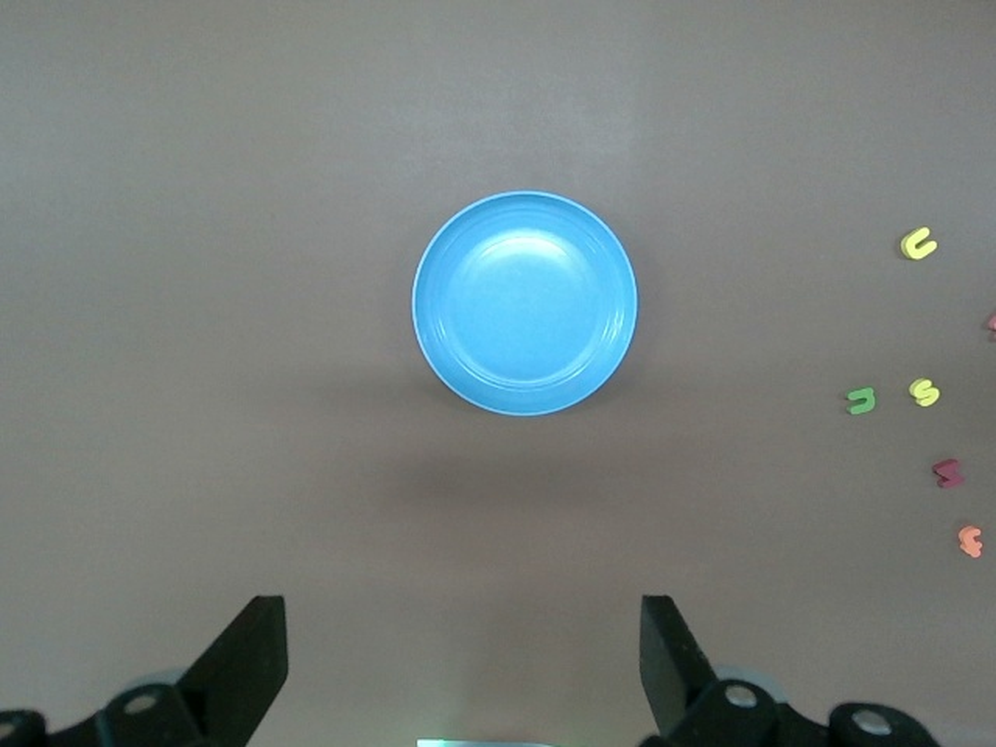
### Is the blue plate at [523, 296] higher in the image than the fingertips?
yes

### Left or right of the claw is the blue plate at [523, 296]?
right

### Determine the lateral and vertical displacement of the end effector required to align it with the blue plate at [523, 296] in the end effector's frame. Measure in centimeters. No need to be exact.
right: 3 and up: 10

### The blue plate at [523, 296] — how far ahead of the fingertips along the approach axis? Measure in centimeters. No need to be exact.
39

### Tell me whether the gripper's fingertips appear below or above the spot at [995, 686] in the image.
above

